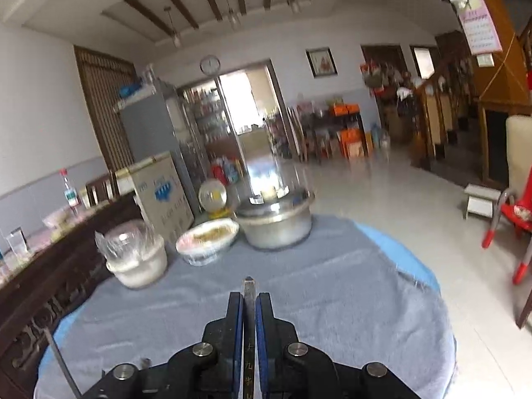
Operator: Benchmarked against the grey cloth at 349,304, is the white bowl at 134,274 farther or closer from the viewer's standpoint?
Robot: Farther
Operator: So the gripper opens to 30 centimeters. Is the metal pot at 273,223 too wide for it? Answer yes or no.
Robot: No
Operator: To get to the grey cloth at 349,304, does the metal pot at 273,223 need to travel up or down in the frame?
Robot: Down
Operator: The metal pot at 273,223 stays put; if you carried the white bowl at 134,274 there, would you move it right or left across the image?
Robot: Right
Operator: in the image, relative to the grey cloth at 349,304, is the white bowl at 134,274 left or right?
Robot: Left
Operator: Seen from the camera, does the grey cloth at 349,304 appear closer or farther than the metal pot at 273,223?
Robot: Closer
